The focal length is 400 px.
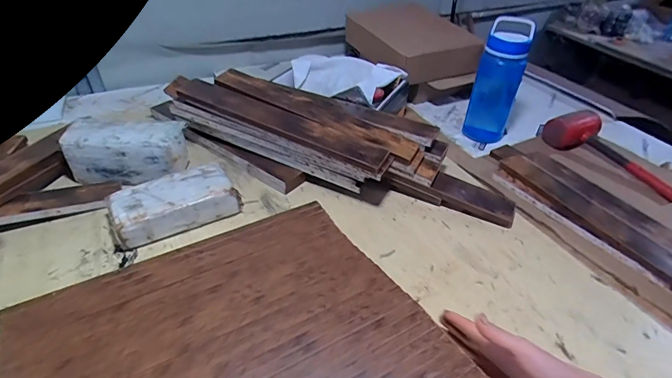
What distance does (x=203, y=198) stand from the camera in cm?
70.7

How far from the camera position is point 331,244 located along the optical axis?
625 millimetres

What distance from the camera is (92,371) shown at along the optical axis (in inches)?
18.01

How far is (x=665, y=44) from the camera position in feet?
5.70

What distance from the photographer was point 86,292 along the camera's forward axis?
1.772ft

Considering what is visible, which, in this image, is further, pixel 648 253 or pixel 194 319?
pixel 648 253

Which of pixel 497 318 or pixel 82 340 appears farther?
pixel 497 318

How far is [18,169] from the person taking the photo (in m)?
0.75

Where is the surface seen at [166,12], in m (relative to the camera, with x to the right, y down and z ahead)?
(-0.502, -0.522, 1.189)

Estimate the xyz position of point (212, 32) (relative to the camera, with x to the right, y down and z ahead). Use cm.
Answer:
(-40.4, -50.9, 130.9)

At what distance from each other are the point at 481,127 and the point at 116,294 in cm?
93.8

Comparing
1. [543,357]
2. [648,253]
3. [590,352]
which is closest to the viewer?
[543,357]

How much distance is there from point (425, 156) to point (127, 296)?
1.905ft

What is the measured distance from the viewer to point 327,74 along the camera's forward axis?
1.07 meters

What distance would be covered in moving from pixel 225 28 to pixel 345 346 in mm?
1222

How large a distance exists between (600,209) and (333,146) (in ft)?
1.77

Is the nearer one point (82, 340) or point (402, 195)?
point (82, 340)

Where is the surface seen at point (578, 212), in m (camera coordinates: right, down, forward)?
(0.474, 0.047, 0.786)

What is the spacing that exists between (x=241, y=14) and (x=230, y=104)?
28.91 inches

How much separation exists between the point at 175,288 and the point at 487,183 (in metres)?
0.67

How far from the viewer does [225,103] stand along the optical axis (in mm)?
802

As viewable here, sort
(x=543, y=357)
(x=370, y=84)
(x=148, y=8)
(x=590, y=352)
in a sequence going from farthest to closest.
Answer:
(x=148, y=8) > (x=370, y=84) > (x=590, y=352) > (x=543, y=357)

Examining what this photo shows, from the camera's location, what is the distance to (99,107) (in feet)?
3.68
